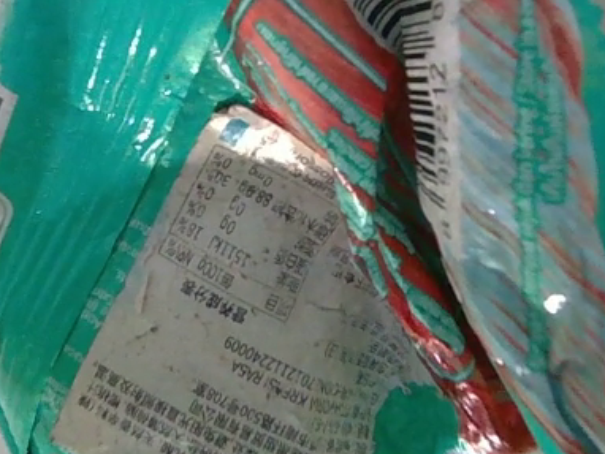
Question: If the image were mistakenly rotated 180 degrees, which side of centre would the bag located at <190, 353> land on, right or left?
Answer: right

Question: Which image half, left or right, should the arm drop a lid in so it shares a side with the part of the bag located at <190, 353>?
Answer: left

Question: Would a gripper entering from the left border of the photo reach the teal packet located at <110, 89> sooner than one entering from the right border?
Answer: yes

